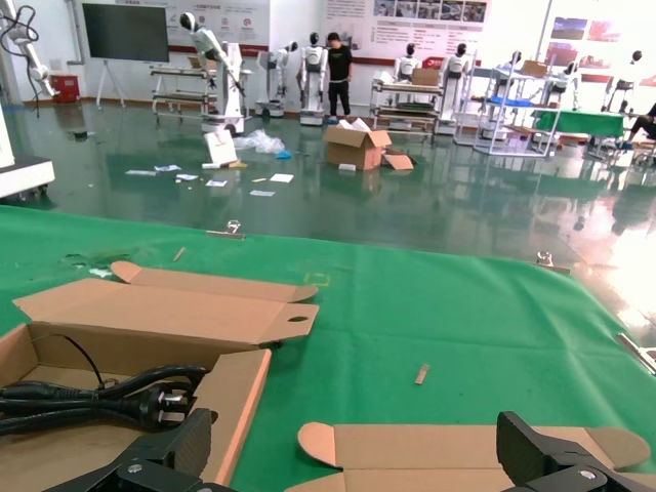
> How far from the camera would you say pixel (180, 375) is in meters? Use a full sentence.
From the viewpoint of this photo, pixel (180, 375) is 0.37 meters away.
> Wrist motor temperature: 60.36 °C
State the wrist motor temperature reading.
The wrist motor temperature is 60.36 °C.
> Give the depth of pixel (166, 218) relative to the camera. (in meters) Use a full sentence.
The depth at pixel (166, 218) is 2.80 meters.
> If you measured from the camera, would pixel (572, 116) or pixel (47, 401) be closer? Use a full sentence.
Of pixel (572, 116) and pixel (47, 401), the lower depth value goes to pixel (47, 401).
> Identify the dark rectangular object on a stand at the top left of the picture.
It is a large display screen on a white stand.
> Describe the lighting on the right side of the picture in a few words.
Very bright, with glare on the floor
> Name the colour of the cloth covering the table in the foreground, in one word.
Green
